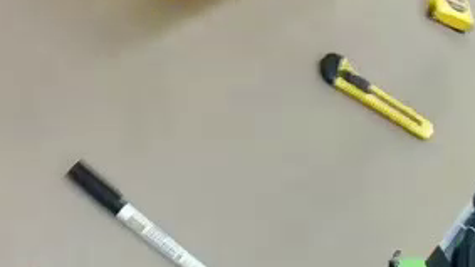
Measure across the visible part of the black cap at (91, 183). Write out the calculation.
Actual size ~ 5.0 cm
Edges: (71, 166), (121, 208)
Size in pixels = sqrt((121 - 71)**2 + (208 - 166)**2) = 65 px
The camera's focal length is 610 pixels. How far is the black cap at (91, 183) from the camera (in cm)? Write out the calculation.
Depth = focal length * actual size / size in pixels = 610 * 5.0 / 65 = 46.9 cm
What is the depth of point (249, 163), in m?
0.528
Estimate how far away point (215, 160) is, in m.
0.517
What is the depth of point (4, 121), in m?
0.463
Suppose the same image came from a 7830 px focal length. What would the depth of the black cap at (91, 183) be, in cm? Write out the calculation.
Depth = focal length * actual size / size in pixels = 7830 * 5.0 / 65 = 602.3 cm
